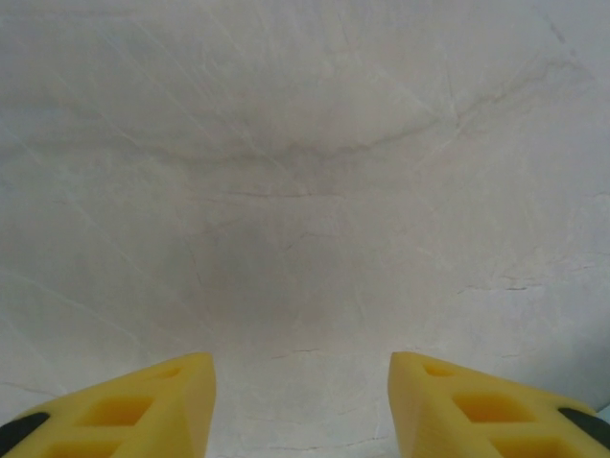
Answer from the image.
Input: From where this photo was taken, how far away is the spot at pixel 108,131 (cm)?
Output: 12.5 cm
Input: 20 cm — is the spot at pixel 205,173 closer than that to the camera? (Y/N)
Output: Y
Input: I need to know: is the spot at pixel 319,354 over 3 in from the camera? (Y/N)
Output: Y
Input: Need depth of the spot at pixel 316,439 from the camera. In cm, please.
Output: 13.4 cm
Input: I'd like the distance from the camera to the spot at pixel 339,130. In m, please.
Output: 0.143 m
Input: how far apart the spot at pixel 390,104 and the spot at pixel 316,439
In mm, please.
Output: 129 mm
